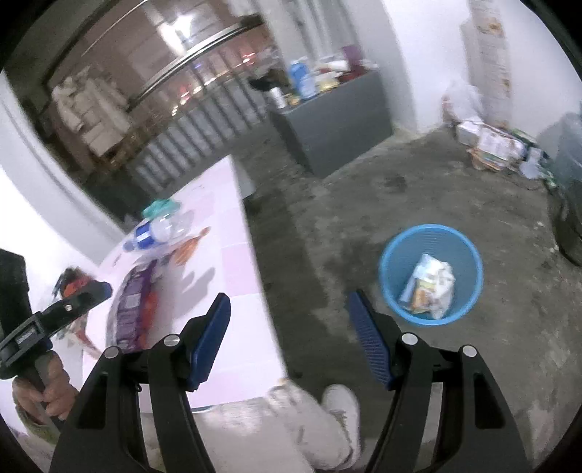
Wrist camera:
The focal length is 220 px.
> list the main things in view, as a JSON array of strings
["white table", "round blue tub", "grey floor", "black gripper fingers", "dark grey counter or cabinet", "white wall", "pale crumpled item in the tub"]
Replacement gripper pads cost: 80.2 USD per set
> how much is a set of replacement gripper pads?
A set of replacement gripper pads costs 80.2 USD.
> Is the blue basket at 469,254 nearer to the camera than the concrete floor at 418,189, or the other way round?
blue basket
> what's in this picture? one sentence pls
A wide-angle view of a room with a bare grey floor, a long white table with items on it, a round blue tub holding something pale and crumpled, and black gripper fingers along the bottom edge.
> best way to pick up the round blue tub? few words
Grip the rim, keep it level.
